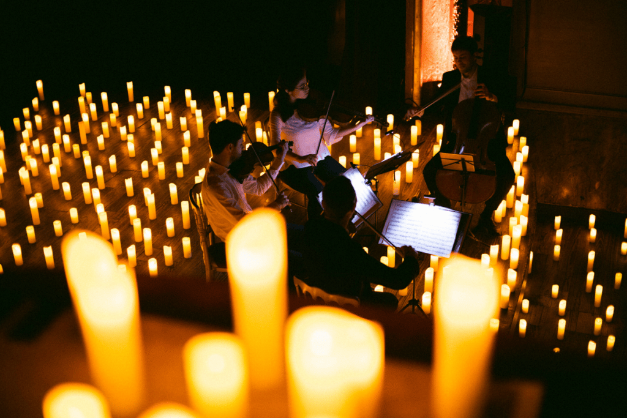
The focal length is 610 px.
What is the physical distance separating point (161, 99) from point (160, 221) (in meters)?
2.24

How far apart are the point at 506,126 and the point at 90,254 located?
5009 millimetres

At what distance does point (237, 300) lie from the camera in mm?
1104

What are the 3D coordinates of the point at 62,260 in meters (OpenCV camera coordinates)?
(-1.67, 0.34, 4.08)

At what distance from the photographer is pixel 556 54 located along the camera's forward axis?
5.62 metres

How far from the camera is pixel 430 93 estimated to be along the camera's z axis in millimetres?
6094

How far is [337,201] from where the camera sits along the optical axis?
2816 mm

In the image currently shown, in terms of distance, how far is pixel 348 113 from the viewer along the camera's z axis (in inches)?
180

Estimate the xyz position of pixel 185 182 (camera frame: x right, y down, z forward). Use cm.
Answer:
(-103, -22, 493)

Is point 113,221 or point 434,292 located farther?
point 113,221

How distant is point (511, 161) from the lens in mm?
5059

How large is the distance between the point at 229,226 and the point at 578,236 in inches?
105

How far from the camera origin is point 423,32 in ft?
19.2

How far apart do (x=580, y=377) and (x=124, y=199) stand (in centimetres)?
412

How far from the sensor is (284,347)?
115 cm

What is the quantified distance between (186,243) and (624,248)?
3.00 meters

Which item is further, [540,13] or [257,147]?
[540,13]

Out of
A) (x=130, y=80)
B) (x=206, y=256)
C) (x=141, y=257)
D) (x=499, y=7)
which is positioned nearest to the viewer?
(x=206, y=256)

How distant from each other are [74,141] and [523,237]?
3911mm

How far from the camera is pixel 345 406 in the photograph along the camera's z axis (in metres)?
1.03

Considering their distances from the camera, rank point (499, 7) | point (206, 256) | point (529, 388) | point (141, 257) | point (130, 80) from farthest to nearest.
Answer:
point (130, 80), point (499, 7), point (141, 257), point (206, 256), point (529, 388)

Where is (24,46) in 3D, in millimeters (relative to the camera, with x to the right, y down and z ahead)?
(-3072, -1729, 6504)

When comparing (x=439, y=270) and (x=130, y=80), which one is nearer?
(x=439, y=270)
